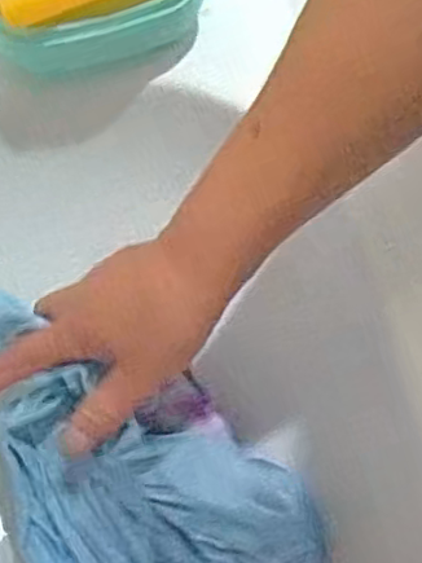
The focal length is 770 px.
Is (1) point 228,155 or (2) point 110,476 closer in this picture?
(1) point 228,155

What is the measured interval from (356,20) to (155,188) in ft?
0.641

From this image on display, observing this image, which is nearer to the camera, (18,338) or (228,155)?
(228,155)

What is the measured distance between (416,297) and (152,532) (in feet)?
0.754

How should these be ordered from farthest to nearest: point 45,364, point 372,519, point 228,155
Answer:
point 372,519 > point 45,364 > point 228,155

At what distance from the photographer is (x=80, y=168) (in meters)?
0.467

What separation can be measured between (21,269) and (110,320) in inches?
4.88

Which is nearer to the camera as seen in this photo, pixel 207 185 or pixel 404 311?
pixel 207 185

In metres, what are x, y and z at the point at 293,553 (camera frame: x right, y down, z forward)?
(0.044, 0.146, 0.403)

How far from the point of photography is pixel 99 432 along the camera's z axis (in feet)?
1.262

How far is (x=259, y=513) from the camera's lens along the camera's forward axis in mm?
403

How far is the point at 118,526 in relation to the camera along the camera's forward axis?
0.403m

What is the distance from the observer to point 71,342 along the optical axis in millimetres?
388

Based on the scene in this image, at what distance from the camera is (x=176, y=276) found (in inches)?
13.96

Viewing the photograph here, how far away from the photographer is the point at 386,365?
49.9 centimetres

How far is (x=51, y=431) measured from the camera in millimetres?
415

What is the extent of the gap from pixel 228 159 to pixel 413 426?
0.242m

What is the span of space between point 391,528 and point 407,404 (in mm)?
80

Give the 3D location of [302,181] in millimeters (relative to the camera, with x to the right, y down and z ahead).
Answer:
(39, -42, 335)

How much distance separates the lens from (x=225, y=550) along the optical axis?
0.397 meters

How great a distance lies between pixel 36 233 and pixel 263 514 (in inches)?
8.41

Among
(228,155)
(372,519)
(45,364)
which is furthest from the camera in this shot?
(372,519)

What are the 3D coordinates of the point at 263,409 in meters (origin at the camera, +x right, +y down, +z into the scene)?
(0.034, 0.084, 0.495)
